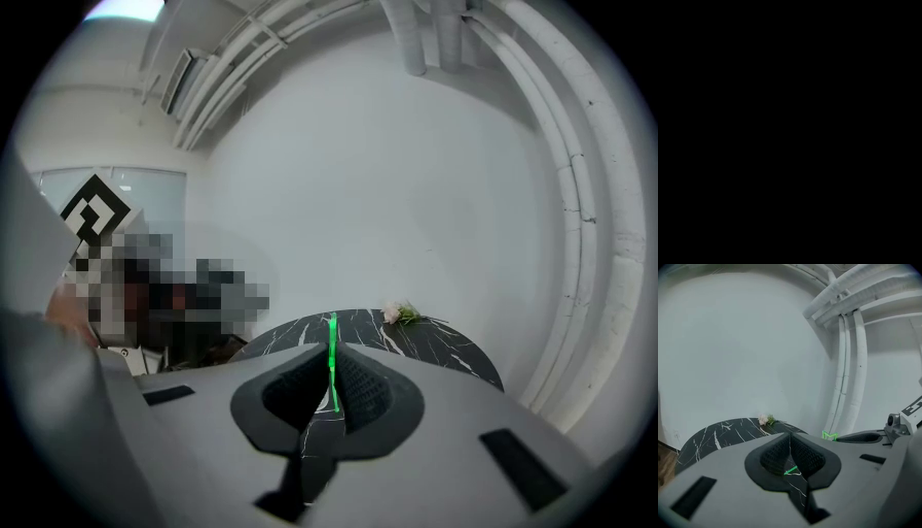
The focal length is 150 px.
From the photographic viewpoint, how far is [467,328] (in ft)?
1.927

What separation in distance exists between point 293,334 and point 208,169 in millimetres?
2670

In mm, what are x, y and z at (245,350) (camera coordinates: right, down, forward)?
(-334, 327, 517)

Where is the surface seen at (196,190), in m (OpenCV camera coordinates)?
(-2.048, -1.138, 1.806)

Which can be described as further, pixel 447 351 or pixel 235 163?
pixel 235 163

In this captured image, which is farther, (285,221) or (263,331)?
(263,331)

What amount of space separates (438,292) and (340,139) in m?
0.994

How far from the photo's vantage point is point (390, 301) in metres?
0.768

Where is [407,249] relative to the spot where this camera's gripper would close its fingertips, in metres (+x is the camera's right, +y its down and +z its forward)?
(0.368, -0.125, 0.593)

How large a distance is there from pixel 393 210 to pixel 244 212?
4.235ft

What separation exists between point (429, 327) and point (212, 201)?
8.270 ft

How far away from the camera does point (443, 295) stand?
638 millimetres

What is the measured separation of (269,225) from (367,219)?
0.760 metres

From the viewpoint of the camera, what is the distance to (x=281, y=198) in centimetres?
105.7

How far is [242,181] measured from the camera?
4.288 ft

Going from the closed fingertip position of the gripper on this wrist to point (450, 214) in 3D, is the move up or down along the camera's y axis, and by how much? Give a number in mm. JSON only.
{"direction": "up", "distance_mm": 278}

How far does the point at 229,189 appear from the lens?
1435mm

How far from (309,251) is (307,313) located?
1.389ft

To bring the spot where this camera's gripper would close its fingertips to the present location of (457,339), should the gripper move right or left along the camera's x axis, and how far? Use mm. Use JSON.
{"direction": "right", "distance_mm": 452}

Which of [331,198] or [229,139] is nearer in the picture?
[331,198]

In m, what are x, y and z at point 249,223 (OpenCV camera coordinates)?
(-0.736, -0.375, 1.280)

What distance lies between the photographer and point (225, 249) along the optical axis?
5.158 ft

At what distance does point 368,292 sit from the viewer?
82.1 cm

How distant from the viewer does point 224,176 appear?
1505 mm

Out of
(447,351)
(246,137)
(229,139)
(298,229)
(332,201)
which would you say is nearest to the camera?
(447,351)

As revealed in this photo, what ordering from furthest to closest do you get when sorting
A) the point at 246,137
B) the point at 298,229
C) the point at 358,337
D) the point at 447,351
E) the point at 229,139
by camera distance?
the point at 229,139, the point at 246,137, the point at 298,229, the point at 358,337, the point at 447,351

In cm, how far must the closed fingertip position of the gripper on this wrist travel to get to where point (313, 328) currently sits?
60.8
